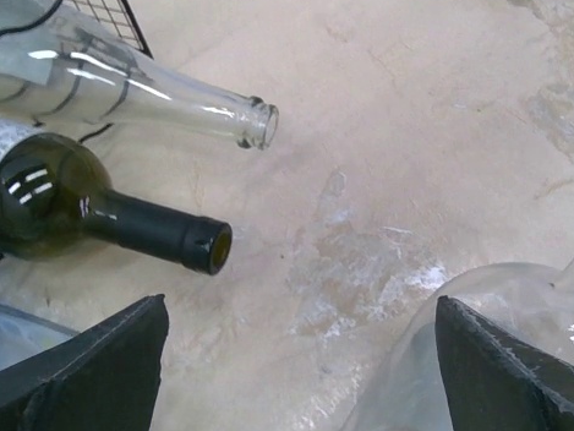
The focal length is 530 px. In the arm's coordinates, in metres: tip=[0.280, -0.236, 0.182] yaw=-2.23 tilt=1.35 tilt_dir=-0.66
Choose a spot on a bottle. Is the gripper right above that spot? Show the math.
Bottle: at (59, 70)
Going straight down, the gripper lands at: (318, 410)
Gap right in the picture ≈ -0.158 m
Gap up in the picture ≈ 0.188 m
Picture right, in the arm's axes = (cos(yaw), sin(yaw)) = (cos(-2.23), sin(-2.23)) = (-0.612, -0.790)
Picture up, in the arm's axes = (-sin(yaw), cos(yaw)) = (0.790, -0.612)
Move = gap right × picture right + gap up × picture up = -0.158 × (-0.612, -0.790) + 0.188 × (0.790, -0.612) = (0.245, 0.010) m
Target = tip + move = (0.280, -0.236) + (0.245, 0.010) = (0.525, -0.226) m
Length of the move = √(0.245² + 0.010²) = 0.245 m
Lined up (within 0.02 m)? 0.245 ≥ 0.02, so no
